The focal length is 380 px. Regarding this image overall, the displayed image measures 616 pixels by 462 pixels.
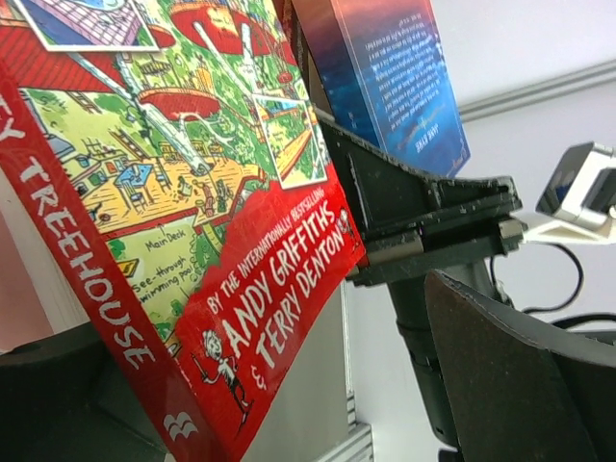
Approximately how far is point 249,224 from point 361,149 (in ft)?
0.377

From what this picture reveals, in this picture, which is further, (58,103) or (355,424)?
(355,424)

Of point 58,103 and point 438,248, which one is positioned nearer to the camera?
point 58,103

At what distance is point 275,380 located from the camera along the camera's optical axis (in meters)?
0.102

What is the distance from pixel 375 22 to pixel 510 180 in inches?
5.09

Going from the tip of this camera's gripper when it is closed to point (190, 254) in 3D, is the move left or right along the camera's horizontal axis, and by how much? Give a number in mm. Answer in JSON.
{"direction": "left", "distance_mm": 30}

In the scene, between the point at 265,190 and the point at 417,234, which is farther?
the point at 417,234

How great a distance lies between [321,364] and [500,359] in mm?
778

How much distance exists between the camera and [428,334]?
201 millimetres

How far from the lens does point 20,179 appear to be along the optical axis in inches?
2.81

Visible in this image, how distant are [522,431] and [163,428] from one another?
77 mm

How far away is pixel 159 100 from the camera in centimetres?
9.5

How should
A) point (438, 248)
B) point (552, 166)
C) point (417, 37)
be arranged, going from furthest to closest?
point (552, 166) > point (417, 37) > point (438, 248)

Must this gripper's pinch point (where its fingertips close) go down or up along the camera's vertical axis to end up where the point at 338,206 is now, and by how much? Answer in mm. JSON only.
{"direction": "up", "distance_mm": 30}

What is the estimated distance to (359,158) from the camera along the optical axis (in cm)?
20.9

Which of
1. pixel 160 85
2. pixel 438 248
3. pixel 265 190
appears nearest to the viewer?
pixel 160 85

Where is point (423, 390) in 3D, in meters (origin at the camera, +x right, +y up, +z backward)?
(0.063, -0.090, -0.211)

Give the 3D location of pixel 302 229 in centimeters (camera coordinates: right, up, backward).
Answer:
(-0.4, 0.1, -13.4)

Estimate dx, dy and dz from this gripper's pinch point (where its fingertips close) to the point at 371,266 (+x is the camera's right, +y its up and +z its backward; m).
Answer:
(0.028, 0.002, -0.042)

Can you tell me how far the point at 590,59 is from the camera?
0.688 metres

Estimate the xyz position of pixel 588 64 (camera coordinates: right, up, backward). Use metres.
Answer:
(0.519, 0.314, -0.700)

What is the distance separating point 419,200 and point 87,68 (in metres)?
0.161

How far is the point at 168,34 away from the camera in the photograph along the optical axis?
0.340 ft

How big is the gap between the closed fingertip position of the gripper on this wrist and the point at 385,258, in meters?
0.054

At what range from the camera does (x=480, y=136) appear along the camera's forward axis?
84.1 cm

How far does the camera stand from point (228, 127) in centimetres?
11.6

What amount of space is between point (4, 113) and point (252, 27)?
95 mm
